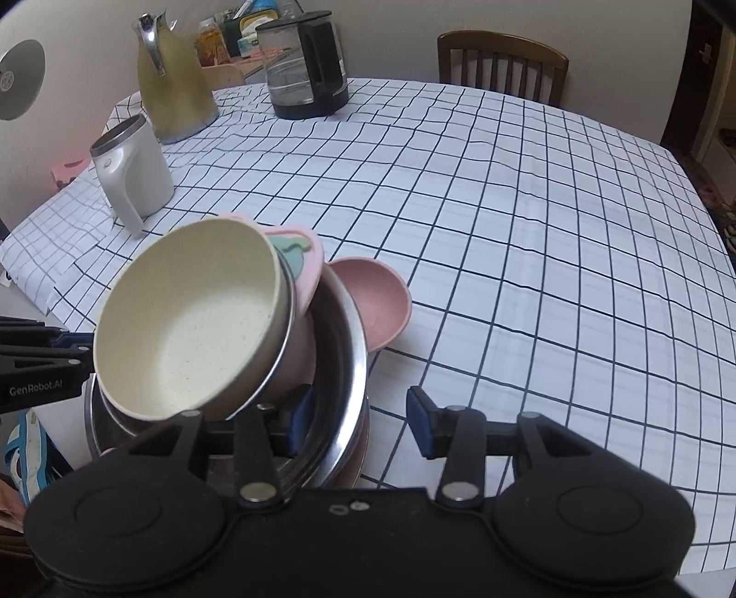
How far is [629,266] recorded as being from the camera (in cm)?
28.0

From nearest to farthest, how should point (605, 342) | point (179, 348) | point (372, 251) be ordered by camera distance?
point (179, 348) → point (605, 342) → point (372, 251)

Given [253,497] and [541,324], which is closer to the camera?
[253,497]

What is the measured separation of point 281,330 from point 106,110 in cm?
103.9

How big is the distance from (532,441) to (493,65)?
4.333 ft

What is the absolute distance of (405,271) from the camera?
0.999 ft

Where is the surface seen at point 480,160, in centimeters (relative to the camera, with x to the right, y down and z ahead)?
(15.4, -19.8, 39.3)

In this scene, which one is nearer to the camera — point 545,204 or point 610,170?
point 545,204

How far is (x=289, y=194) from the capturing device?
0.390 meters

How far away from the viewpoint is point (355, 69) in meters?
1.135

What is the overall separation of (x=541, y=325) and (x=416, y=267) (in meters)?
0.122

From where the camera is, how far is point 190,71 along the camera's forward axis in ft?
1.563

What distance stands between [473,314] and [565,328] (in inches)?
3.30

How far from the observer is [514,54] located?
2.730 ft

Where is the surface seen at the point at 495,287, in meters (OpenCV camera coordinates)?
(0.118, -0.023, 0.284)

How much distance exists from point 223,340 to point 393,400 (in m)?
0.131

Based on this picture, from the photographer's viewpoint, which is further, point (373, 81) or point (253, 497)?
point (373, 81)

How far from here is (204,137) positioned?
0.540 m

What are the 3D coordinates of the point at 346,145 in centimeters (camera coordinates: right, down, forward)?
(-2.1, -23.8, 44.3)

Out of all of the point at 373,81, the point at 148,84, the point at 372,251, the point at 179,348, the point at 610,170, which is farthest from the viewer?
the point at 373,81

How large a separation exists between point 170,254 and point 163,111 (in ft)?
1.866

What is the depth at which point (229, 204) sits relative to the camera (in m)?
0.396

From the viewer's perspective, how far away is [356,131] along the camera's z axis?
0.462 m
